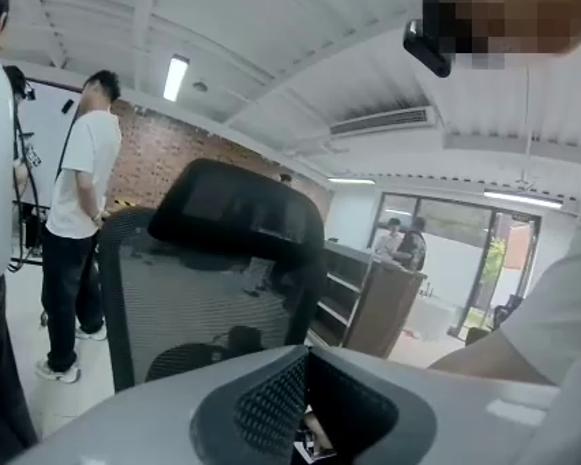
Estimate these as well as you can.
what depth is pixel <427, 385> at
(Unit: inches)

2.2 inches

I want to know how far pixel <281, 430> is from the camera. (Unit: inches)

2.7 inches

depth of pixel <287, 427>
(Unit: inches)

2.8 inches

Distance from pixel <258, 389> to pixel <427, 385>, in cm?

6.3 centimetres

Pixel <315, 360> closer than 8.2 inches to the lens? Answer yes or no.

Yes

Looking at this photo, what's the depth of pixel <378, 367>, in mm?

74 millimetres

